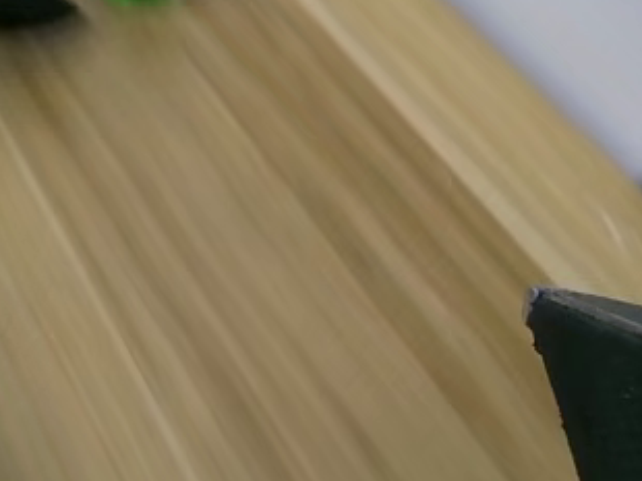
Query: Between pixel (427, 125) and pixel (210, 191), what's the distance? Use m.
Result: 0.091
Query: Checking: how far is pixel (324, 345) from pixel (303, 440)? Use m.
Result: 0.034
Query: How far is pixel (427, 125) from where the picture was taken? Use m.
Result: 0.332
Query: From the camera's point of view, is pixel (303, 440) or pixel (50, 46) farther away?
Result: pixel (50, 46)
Query: Does the gap between the lens and pixel (174, 303) exceed 0.2 metres? (yes/no)
Result: yes
Query: What's the distance between pixel (50, 46) and pixel (52, 177)? Use m.
Result: 0.068
Query: Would you say pixel (210, 191) lies more than 0.19 metres from where the camera is? (yes/no)
Result: yes
Query: I'd like the distance from the camera to pixel (52, 177). Use m.
Result: 0.301
